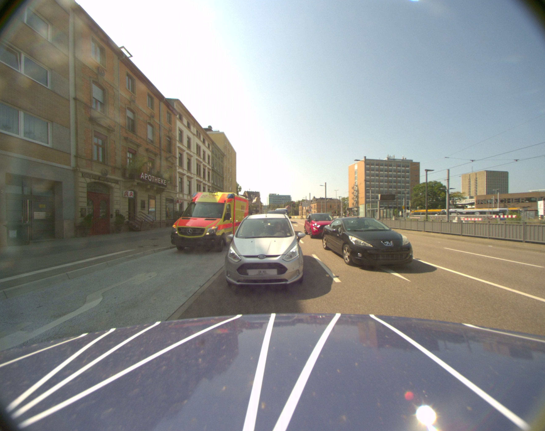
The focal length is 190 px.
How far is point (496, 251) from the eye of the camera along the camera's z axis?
8.42m

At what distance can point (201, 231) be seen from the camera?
7276 millimetres

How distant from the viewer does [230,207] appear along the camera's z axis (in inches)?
368

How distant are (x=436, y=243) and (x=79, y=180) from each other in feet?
73.5

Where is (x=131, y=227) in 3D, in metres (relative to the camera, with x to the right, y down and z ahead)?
(-12.42, 1.06, 17.04)

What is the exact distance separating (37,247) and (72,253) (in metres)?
3.91

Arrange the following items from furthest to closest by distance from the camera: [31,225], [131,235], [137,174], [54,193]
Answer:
[137,174] > [131,235] > [54,193] > [31,225]

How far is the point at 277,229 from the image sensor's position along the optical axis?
5.70 meters

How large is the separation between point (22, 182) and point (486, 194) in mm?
94236

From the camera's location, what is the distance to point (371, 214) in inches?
1724

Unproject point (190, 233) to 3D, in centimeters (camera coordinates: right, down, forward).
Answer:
(-306, 67, 721)

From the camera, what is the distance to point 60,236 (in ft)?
39.6

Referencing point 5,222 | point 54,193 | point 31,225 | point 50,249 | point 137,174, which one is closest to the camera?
point 50,249

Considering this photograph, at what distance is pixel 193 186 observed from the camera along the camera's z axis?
3107cm

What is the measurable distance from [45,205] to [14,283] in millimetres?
11104

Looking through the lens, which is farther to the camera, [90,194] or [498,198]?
[498,198]

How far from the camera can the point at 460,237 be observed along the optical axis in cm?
1132

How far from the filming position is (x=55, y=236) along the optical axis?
39.6 feet

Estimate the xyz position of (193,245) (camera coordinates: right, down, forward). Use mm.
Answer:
(-2981, 1116, 7226)

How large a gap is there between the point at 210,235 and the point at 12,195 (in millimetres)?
11783

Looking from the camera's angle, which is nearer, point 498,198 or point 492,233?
point 492,233

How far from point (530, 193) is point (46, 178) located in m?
95.5

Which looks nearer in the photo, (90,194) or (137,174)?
(90,194)
